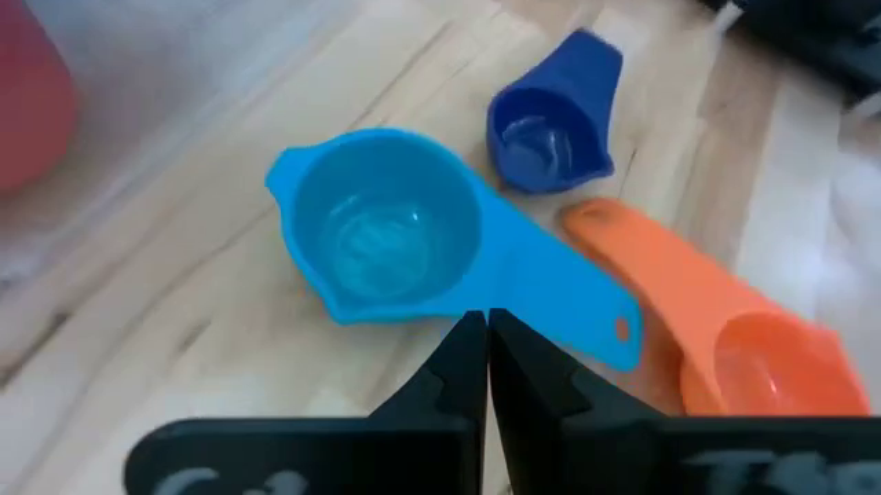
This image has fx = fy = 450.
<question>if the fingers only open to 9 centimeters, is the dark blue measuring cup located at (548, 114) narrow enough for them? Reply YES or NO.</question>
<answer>YES.</answer>
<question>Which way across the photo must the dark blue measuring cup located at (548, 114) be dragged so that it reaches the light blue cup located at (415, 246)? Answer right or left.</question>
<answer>left</answer>
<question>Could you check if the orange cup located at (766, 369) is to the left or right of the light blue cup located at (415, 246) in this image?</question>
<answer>right</answer>
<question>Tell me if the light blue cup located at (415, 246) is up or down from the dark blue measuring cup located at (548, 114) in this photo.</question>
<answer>down</answer>
